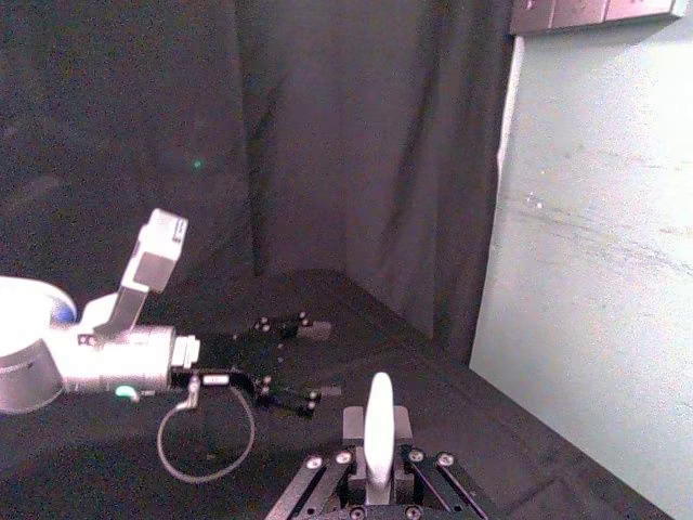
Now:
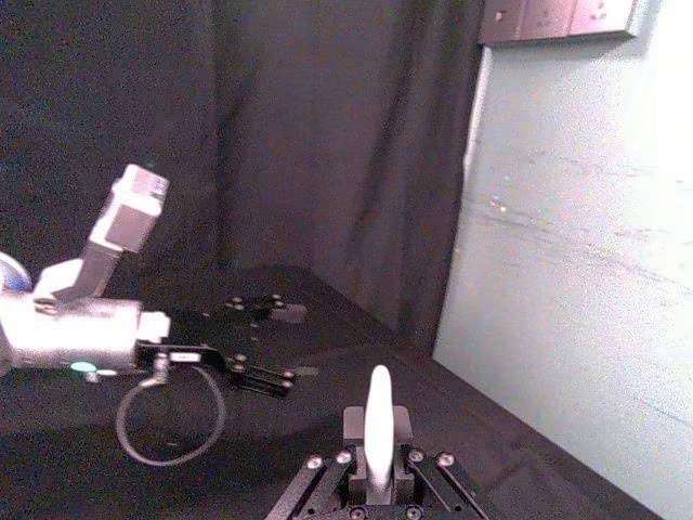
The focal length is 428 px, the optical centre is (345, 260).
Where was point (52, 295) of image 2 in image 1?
[93, 330]
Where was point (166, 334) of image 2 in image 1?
[197, 359]
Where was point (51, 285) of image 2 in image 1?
[92, 320]
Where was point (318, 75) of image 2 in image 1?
[344, 78]
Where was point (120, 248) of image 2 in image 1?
[147, 288]
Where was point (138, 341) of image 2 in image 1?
[171, 367]
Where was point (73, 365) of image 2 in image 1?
[115, 390]
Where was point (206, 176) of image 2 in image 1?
[238, 185]
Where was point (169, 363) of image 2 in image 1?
[201, 387]
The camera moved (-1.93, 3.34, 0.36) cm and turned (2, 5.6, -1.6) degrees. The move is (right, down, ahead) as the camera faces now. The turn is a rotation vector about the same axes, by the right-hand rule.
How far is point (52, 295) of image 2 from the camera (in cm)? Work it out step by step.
Same point in image 1: (93, 330)
Lens distortion: small
Without the rotation = (93, 330) rotated by (-2, -5.6, 1.6) degrees = (29, 342)
Shift in y = 342 - 295 = 47 px
Pixels from centre = 342 - 260 = 82 px
Depth = (focal length · move down - pixels from centre · move ahead) / shift = (428 · 3.34 - 82 · 0.36) / 47 = (1429.52 - 29.52) / 47 = 1400 / 47 = 29.8 cm
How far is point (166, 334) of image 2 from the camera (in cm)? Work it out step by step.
Same point in image 1: (197, 359)
Lens distortion: small
Without the rotation = (197, 359) rotated by (-2, -5.6, 1.6) degrees = (144, 374)
Shift in y = 374 - 334 = 40 px
Pixels from centre = 374 - 260 = 114 px
Depth = (focal length · move down - pixels from centre · move ahead) / shift = (428 · 3.34 - 114 · 0.36) / 40 = (1429.52 - 41.04) / 40 = 1388.48 / 40 = 34.7 cm
